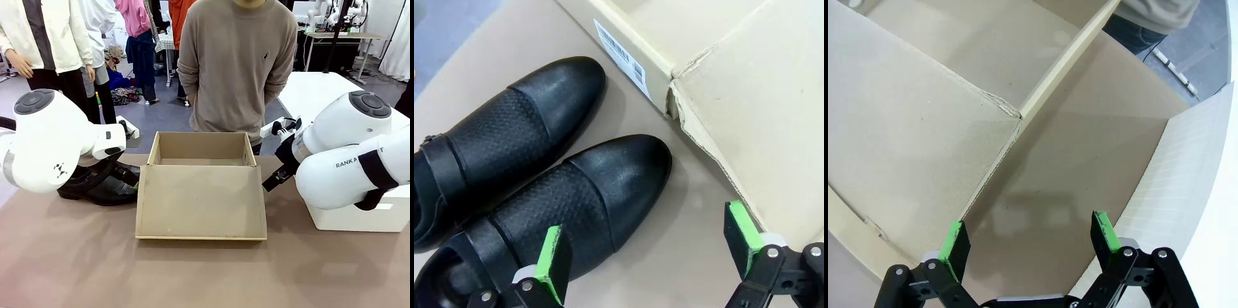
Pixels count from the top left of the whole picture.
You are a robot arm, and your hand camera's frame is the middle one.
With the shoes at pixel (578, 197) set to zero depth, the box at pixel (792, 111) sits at -2.2 in.
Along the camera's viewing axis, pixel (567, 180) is 8.6 in out.
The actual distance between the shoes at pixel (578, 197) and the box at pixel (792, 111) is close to 6.4 in.
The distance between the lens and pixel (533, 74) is 9.4 in.
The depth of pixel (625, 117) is 10.2 in.
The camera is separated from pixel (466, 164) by 7.8 in.
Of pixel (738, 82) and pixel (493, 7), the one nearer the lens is pixel (738, 82).
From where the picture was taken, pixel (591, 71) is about 9.4 in away.
